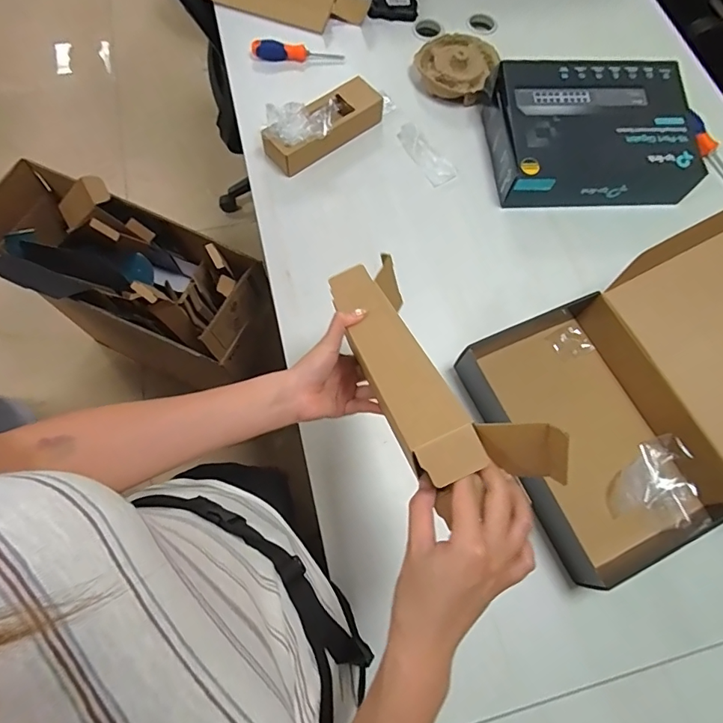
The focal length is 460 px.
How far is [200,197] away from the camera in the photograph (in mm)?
1800

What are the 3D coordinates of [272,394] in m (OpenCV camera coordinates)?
(-0.085, 0.032, 0.442)

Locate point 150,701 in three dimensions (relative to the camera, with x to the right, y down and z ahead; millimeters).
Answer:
(-80, 128, 175)

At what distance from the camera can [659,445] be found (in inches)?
26.54

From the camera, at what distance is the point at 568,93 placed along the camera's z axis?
2.678 feet

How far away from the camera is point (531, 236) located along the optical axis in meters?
0.85

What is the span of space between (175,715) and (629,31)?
1.42m

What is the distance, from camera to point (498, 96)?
83.5cm

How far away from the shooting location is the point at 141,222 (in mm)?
1032

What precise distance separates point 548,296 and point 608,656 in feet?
1.83

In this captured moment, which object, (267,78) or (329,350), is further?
(267,78)

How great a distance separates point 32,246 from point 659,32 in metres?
1.46

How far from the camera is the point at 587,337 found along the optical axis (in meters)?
0.74

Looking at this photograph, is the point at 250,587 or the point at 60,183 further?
the point at 60,183

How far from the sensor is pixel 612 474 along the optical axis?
671mm

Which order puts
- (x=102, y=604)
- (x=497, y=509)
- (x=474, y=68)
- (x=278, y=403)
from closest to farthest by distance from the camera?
(x=102, y=604)
(x=497, y=509)
(x=278, y=403)
(x=474, y=68)

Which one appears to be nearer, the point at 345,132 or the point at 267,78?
the point at 345,132

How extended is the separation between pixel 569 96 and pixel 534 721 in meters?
0.95

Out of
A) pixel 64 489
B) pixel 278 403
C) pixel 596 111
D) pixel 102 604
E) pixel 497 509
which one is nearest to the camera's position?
pixel 102 604

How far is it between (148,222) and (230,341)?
13.16 inches

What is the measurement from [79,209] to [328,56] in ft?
2.23

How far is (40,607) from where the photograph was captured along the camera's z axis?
17.2 cm

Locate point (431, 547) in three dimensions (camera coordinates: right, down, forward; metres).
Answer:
(0.048, 0.129, 0.320)
